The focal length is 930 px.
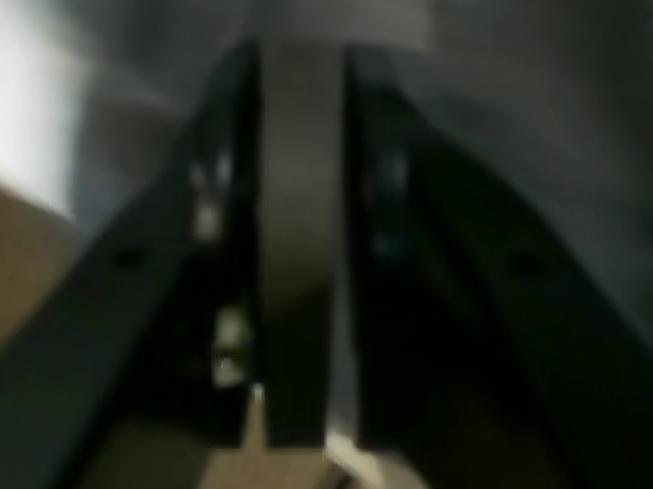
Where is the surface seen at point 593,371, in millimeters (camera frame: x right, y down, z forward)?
(20, 10, 71)

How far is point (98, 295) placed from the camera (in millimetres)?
79

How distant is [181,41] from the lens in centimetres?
18.6

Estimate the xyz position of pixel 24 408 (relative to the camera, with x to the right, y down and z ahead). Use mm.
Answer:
(-22, 12, 68)

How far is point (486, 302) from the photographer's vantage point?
78 mm

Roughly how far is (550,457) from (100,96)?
159mm

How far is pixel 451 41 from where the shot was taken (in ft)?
0.51

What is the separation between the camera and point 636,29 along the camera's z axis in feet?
0.46

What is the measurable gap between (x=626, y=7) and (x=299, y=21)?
2.34 inches

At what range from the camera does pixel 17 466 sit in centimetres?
6.3

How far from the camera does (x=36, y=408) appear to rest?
0.223 ft

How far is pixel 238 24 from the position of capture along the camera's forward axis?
177mm

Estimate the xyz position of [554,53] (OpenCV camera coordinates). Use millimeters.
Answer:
(36, -31, 147)

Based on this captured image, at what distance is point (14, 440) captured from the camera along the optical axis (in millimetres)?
65
